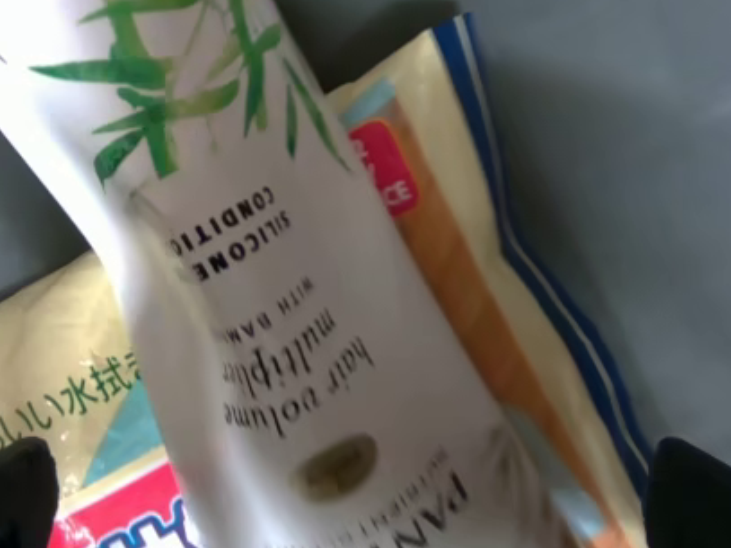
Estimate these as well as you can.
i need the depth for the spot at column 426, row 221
That's 10.5cm.
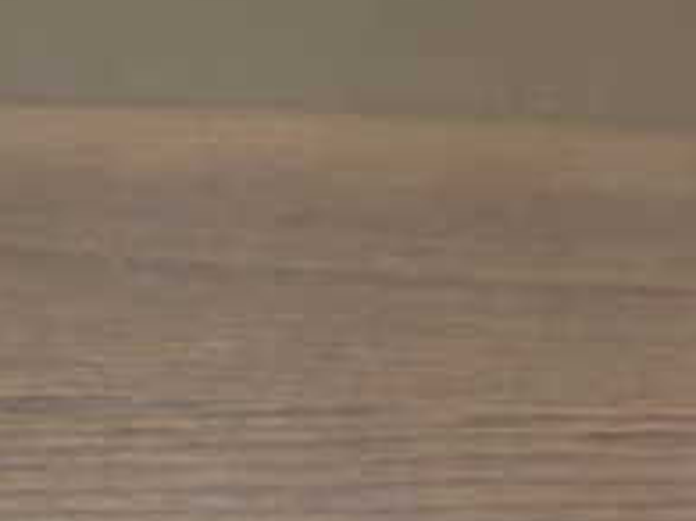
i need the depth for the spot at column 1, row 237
That's 49.6cm.
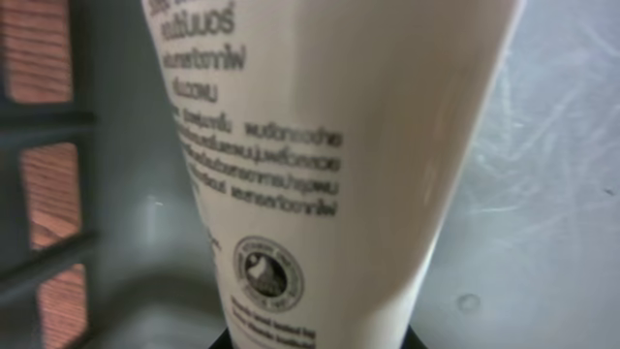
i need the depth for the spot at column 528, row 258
That's 10.0cm.
